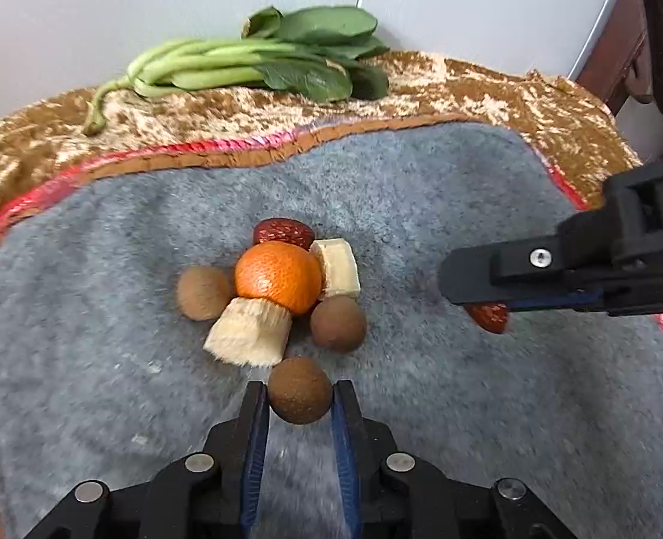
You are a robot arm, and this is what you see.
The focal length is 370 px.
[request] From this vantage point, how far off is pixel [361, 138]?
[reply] Somewhere near 21.5 cm.
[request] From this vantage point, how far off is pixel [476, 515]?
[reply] Somewhere near 6.2 cm.
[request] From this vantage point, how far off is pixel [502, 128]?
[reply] Somewhere near 26.2 cm.
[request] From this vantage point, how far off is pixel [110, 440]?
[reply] Somewhere near 11.0 cm.
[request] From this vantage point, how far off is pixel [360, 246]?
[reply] Somewhere near 18.3 cm.
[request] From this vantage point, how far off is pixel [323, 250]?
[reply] Somewhere near 15.6 cm.
